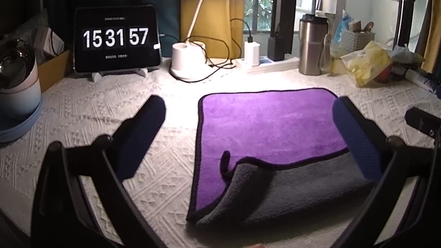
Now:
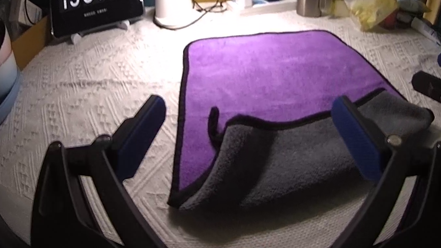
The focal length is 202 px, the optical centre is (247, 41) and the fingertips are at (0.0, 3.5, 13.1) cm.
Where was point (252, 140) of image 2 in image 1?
[256, 176]
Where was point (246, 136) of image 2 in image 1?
[252, 172]
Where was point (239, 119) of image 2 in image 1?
[246, 159]
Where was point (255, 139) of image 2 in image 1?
[258, 175]
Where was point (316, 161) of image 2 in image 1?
[304, 193]
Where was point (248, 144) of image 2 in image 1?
[253, 178]
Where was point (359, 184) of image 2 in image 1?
[341, 212]
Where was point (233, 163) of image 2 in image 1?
[241, 190]
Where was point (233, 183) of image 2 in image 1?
[240, 205]
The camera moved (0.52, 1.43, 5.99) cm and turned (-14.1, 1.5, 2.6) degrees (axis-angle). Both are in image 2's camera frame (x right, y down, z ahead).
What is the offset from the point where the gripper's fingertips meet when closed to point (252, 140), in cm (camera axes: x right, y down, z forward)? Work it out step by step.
Same point in image 1: (256, 176)
Lens distortion: too large to triangulate
Depth by eye ≈ 14.6 cm
Right of the camera ≈ 0.4 cm
Down from the camera ≈ 7.9 cm
Offset = (right, down, depth) - fingertips = (0.4, 7.9, 14.6) - (0.0, 3.5, 13.1) = (0.4, 4.4, 1.5) cm
Between the fingers? no
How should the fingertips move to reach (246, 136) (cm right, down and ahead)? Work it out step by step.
Same point in image 1: (252, 172)
Lens distortion: too large to triangulate
Depth by eye ≈ 14.3 cm
Right of the camera ≈ 0.0 cm
Down from the camera ≈ 7.3 cm
Offset = (right, down, depth) - fingertips = (0.0, 7.3, 14.3) - (0.0, 3.5, 13.1) = (0.0, 3.8, 1.2) cm
Between the fingers? no
